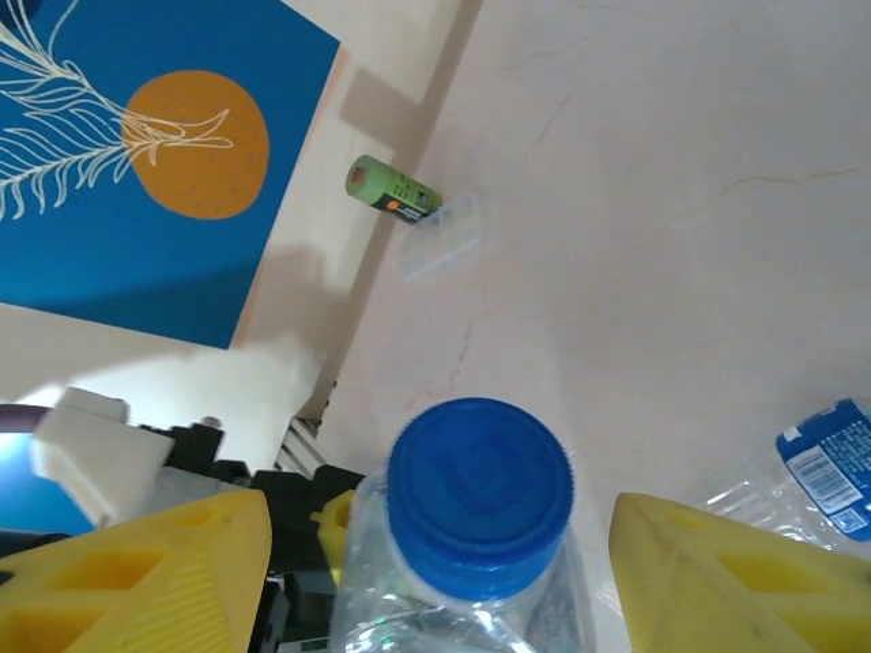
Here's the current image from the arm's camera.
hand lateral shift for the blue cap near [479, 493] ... Right: 0.5 cm
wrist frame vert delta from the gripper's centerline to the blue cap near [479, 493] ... Up: 1.7 cm
